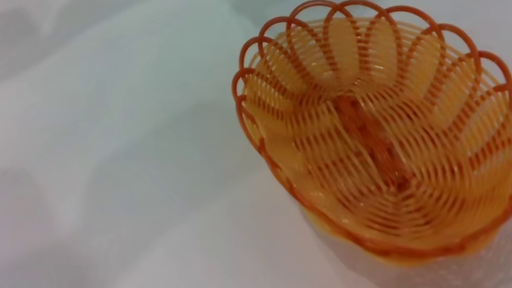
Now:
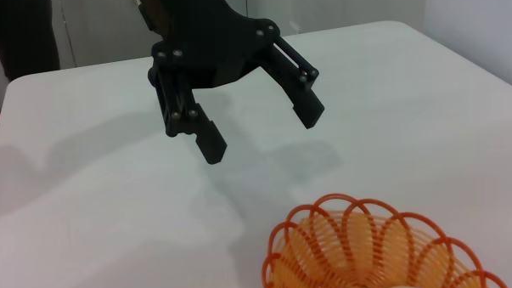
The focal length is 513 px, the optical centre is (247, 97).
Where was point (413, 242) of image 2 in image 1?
[401, 38]
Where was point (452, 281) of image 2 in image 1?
[444, 70]
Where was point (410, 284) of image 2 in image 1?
[400, 82]
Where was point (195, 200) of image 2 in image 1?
[174, 41]
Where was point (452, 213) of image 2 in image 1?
[452, 12]
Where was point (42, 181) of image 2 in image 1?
[14, 45]
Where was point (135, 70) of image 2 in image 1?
out of view
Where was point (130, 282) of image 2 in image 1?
[111, 125]
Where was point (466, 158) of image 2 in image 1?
out of view
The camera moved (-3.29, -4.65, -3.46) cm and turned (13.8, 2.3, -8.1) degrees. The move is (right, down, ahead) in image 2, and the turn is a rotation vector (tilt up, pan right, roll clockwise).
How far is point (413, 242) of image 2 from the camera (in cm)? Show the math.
In image 1: (401, 38)
Lens distortion: small
With the camera's turn undone = (401, 38) rotated by (-13.8, -2.3, 8.1) degrees = (378, 183)
Disparity in y = 183 - 242 = -59 px
Pixels from centre = 183 - 97 = 86 px
Depth = (focal length · move down - pixels from centre · move ahead) / disparity = (513 · (-4.65) - 86 · (-3.46)) / (-59) = (-2385.45 - (-297.56)) / (-59) = -2087.89 / (-59) = 35.4 cm
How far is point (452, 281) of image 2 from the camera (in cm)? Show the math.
In image 1: (444, 70)
Lens distortion: small
With the camera's turn undone = (444, 70) rotated by (-13.8, -2.3, 8.1) degrees = (418, 221)
Disparity in y = 221 - 281 = -60 px
Pixels from centre = 221 - 97 = 124 px
Depth = (focal length · move down - pixels from centre · move ahead) / disparity = (513 · (-4.65) - 124 · (-3.46)) / (-60) = (-2385.45 - (-429.04)) / (-60) = -1956.41 / (-60) = 32.6 cm
